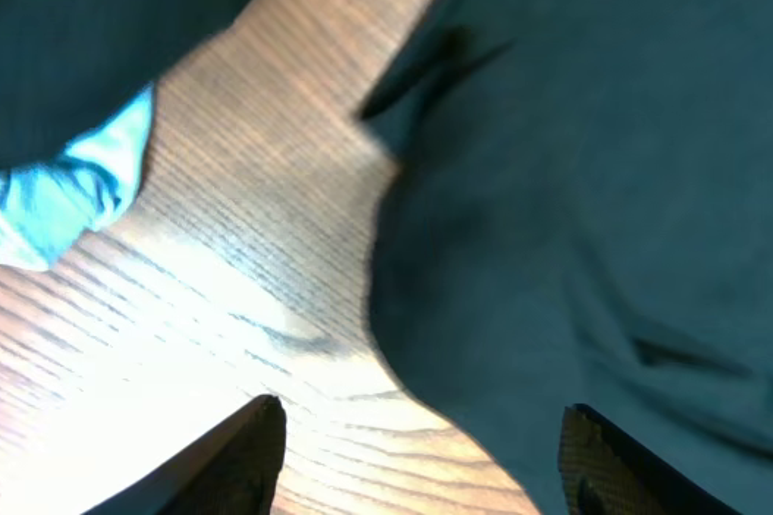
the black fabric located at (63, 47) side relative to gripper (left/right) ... Left
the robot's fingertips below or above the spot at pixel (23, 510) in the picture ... Above
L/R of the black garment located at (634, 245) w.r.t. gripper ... Right
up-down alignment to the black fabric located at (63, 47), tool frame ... Up 0.066 m
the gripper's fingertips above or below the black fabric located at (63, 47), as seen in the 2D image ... Below
